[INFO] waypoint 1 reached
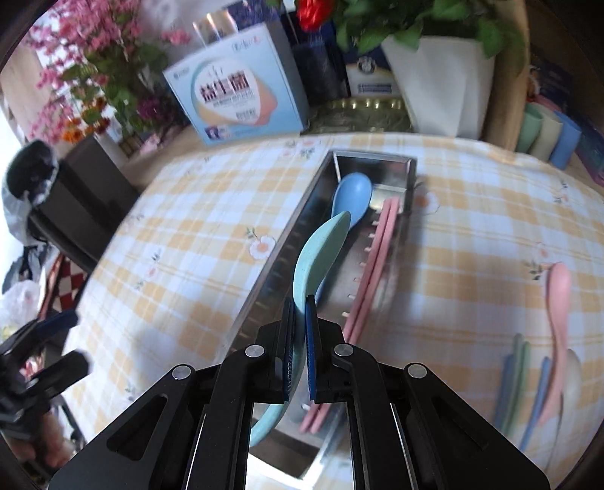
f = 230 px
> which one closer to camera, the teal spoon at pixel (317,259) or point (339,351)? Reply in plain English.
Looks like point (339,351).
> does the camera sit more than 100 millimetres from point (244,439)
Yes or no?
No.
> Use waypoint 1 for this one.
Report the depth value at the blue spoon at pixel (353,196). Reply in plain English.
The camera is 224 millimetres from the blue spoon at pixel (353,196).
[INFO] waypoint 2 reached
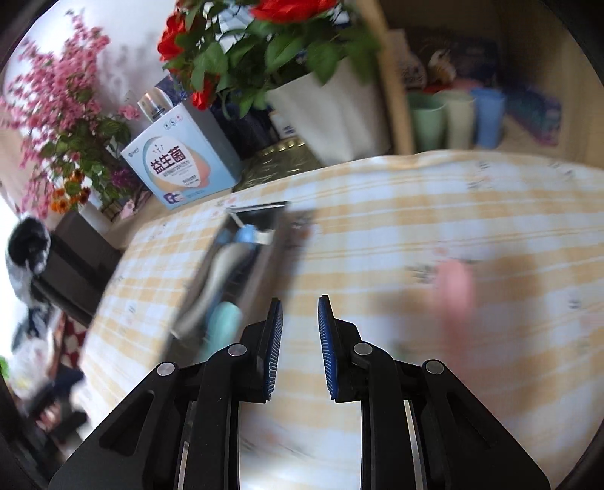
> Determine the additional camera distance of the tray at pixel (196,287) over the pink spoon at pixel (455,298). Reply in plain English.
About 84 millimetres further away.
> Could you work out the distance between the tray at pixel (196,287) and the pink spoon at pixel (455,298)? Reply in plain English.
I get 273 millimetres.
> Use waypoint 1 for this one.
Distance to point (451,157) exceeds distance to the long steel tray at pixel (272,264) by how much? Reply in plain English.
by 60 millimetres
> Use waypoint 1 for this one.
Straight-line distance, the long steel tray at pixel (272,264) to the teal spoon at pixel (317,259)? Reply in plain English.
The distance is about 57 millimetres.
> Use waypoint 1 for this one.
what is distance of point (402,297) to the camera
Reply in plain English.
It's about 173 millimetres away.
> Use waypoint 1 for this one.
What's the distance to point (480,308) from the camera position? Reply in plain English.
145 millimetres from the camera.
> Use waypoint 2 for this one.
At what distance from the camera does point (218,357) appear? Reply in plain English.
74 millimetres.
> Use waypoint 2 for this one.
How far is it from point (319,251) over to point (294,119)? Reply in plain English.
roughly 198 millimetres
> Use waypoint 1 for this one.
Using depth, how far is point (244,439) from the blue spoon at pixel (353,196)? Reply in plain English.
Around 218 millimetres.
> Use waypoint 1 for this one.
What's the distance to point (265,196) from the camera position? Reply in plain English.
Its depth is about 289 millimetres.
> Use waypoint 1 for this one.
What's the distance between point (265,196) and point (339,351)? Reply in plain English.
My estimate is 244 millimetres.
